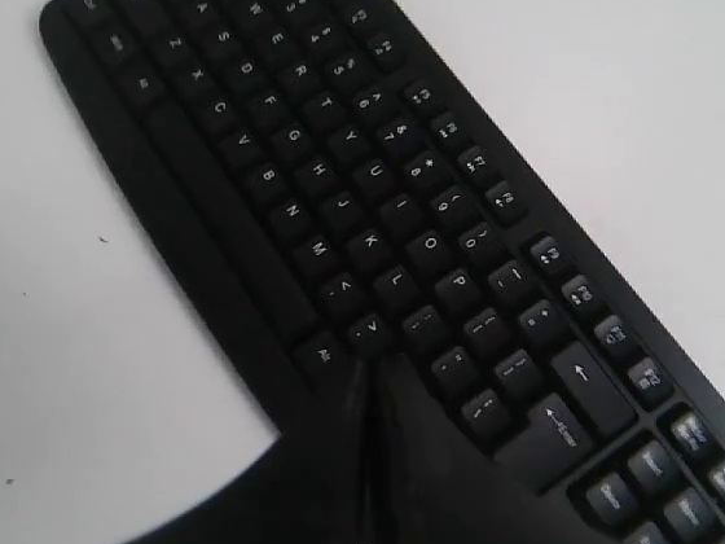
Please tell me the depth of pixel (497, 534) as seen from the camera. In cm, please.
6.1 cm
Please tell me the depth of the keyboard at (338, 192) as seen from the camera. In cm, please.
26.3 cm
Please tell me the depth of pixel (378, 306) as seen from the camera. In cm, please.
24.9 cm
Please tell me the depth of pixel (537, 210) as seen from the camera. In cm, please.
26.0 cm
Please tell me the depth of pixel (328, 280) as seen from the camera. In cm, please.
25.3 cm
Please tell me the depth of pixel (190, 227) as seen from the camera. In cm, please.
26.2 cm
